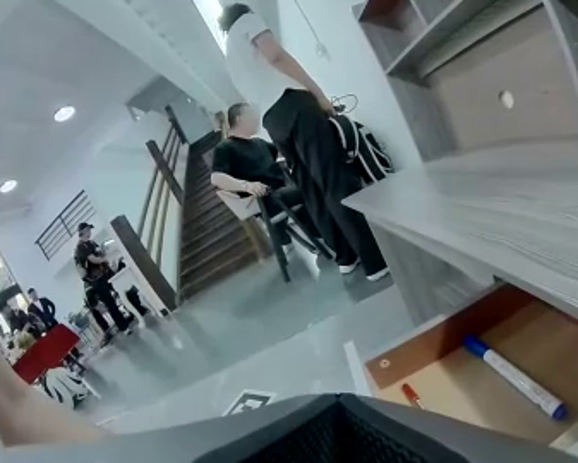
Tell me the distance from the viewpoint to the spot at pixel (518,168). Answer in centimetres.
33 centimetres

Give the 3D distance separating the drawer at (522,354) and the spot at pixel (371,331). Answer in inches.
35 inches

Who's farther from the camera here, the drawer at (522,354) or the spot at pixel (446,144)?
the spot at pixel (446,144)

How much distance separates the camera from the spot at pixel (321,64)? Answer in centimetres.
180 centimetres

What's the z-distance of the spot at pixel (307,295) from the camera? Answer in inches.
55 inches

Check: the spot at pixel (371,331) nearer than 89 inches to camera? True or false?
true

